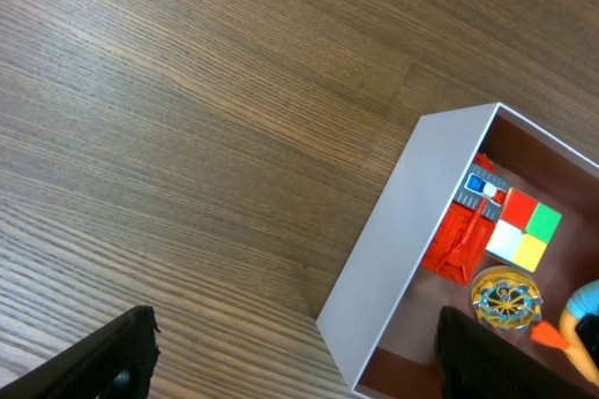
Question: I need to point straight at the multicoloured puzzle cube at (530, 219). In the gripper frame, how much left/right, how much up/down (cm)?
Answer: 16.8 to the right and 6.4 down

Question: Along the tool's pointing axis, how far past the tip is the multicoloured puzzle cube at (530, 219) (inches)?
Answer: 6.4

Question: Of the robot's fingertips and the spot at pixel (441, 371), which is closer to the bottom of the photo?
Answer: the spot at pixel (441, 371)

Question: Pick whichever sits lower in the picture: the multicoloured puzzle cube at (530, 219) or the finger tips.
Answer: the finger tips

